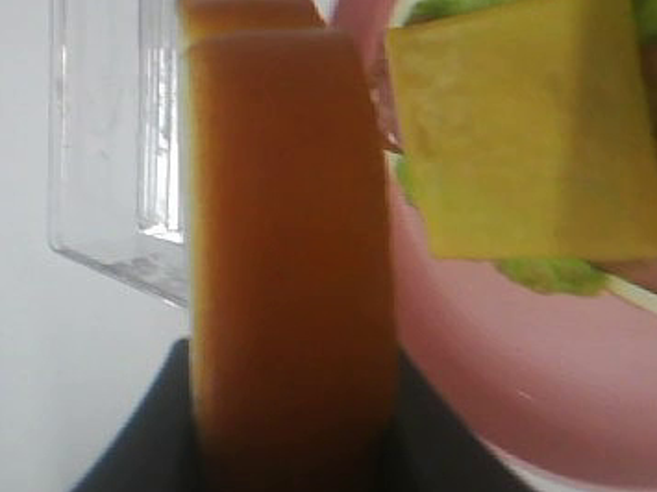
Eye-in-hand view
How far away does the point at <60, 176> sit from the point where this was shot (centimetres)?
49.2 centimetres.
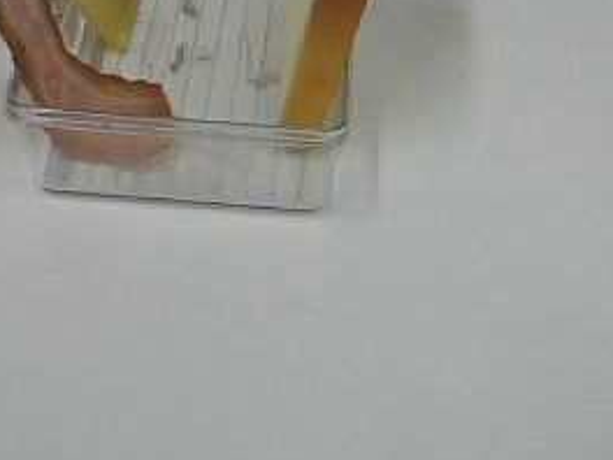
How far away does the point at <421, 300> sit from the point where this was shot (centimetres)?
45.1 centimetres.
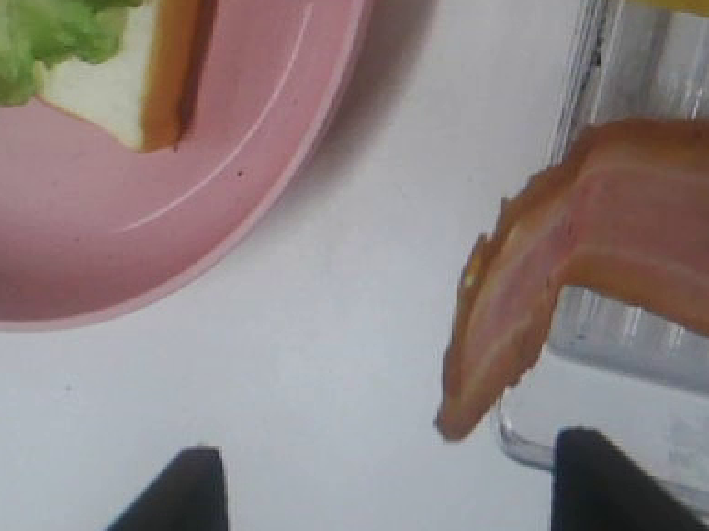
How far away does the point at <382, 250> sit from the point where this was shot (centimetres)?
24.7 centimetres.
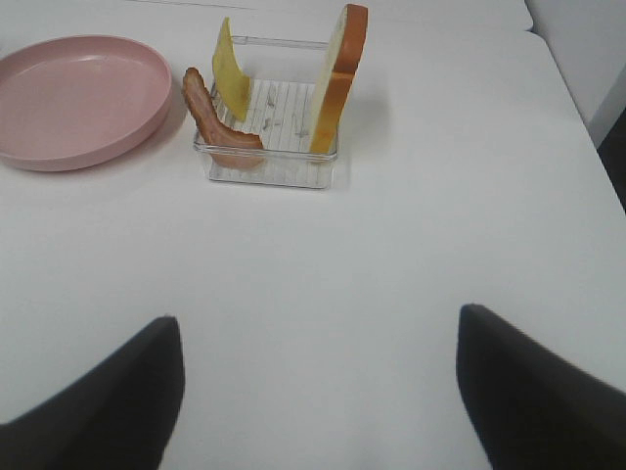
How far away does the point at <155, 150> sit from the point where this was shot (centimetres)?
50.4 centimetres.
